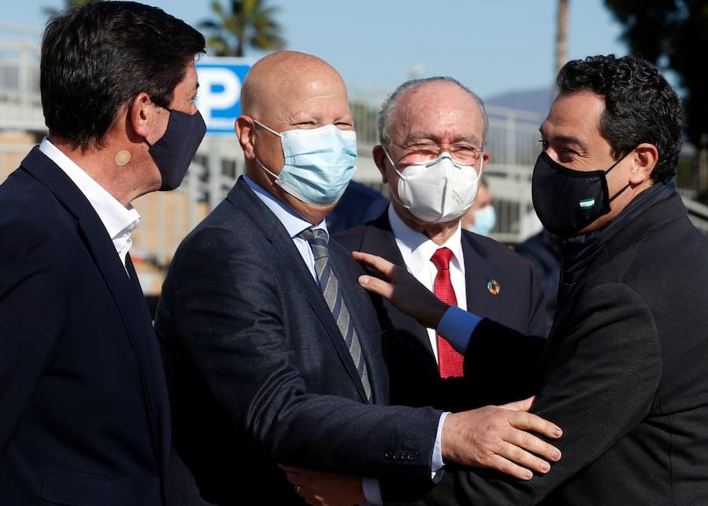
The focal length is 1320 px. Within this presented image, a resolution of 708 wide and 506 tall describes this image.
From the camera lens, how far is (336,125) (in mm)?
3572

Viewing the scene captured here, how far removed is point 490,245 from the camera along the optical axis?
4.62m

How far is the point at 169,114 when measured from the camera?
3149 millimetres

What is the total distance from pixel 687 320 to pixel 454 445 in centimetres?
58

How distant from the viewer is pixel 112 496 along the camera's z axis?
2.81 m

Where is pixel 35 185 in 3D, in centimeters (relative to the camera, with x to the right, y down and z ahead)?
(-72, -15, 296)

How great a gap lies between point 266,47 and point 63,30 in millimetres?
62247

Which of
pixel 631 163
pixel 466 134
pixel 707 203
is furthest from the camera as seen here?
pixel 707 203

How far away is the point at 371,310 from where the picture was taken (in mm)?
3678

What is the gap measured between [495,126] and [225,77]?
1454cm

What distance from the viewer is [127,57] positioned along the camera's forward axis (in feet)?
9.95

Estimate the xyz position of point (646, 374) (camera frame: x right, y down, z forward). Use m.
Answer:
(0.63, 0.26, 2.85)

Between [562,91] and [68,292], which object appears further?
[562,91]

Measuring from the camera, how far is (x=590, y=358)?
2.88 metres

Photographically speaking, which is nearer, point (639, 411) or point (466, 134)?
point (639, 411)

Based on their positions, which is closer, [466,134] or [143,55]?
[143,55]

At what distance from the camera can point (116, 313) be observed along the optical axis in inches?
114

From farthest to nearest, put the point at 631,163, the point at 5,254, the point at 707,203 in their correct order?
the point at 707,203 → the point at 631,163 → the point at 5,254

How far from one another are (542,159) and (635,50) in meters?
29.0

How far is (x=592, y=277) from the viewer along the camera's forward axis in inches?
119

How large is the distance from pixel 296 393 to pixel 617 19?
103 ft

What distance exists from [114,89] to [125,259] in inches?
16.3

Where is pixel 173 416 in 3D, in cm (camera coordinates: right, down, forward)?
(-44, 40, 321)
